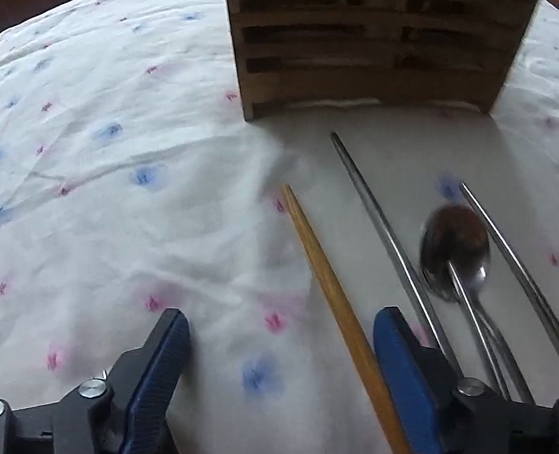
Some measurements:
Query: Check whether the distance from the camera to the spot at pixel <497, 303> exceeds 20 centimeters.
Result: No
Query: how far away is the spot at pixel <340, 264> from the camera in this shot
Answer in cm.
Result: About 13.4 centimeters.
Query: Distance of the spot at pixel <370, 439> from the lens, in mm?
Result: Somewhere near 101 millimeters.
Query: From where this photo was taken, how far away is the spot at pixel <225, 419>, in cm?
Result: Depth: 10.6 centimeters.
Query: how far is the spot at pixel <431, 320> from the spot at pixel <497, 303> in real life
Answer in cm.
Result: Roughly 3.0 centimeters.
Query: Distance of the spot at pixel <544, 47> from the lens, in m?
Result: It's 0.228 meters away.
